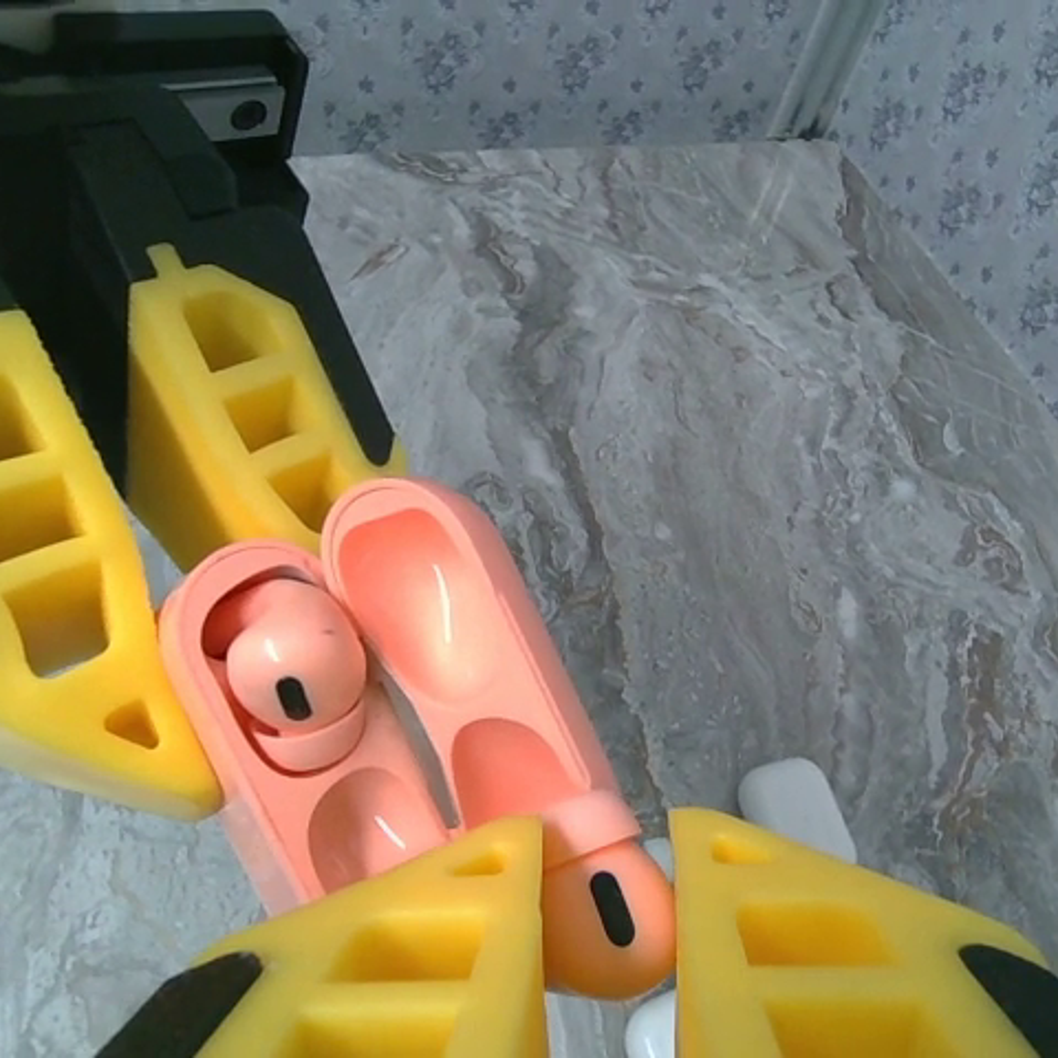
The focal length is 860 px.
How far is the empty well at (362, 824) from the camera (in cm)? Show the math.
True span ~ 1.4 cm
Edges: (309, 852), (419, 796)
Span in pixels = sqrt((419 - 309)**2 + (852 - 796)**2) = 123 px
Distance = focal length * true span / span in pixels = 860 * 1.4 / 123 = 9.8 cm
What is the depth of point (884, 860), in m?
0.409
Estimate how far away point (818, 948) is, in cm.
7.2
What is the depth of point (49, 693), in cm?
9.5
